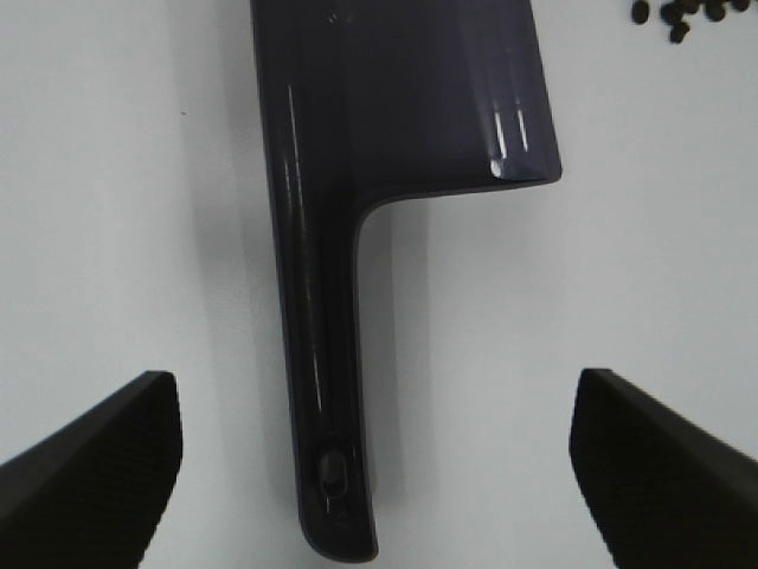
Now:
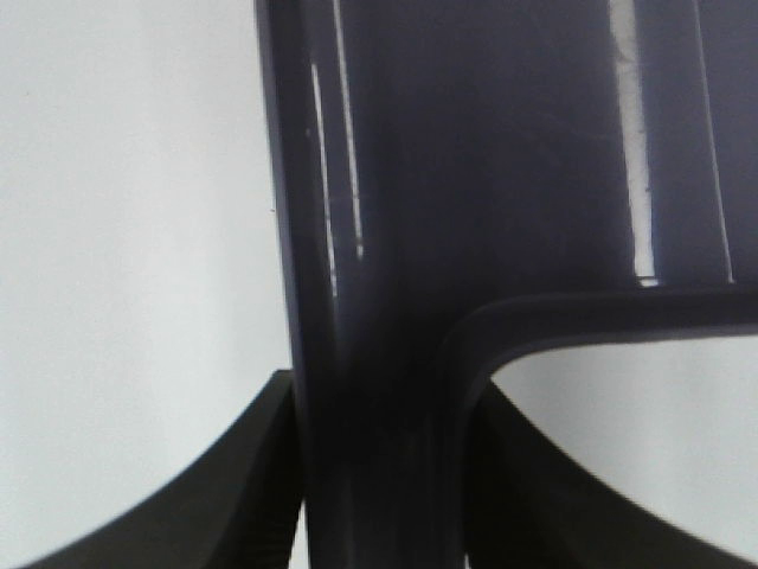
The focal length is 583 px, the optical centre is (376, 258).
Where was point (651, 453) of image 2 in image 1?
[494, 341]
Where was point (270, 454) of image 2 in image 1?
on the gripper
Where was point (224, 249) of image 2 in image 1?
[109, 141]
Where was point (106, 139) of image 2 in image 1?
out of view
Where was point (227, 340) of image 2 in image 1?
[112, 234]
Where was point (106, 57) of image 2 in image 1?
out of view
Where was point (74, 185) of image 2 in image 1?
out of view
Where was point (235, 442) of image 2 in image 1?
on the gripper
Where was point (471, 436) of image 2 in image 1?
on the gripper
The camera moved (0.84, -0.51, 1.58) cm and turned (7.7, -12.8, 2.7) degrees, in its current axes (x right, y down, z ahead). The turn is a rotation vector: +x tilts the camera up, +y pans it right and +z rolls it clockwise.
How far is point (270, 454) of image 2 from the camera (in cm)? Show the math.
Match in image 1: it moves with the camera, so can't triangulate
Estimated depth ≈ 8.8 cm
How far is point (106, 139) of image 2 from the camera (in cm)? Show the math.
Match in image 1: out of view, so can't triangulate
Estimated depth ≈ 21.1 cm
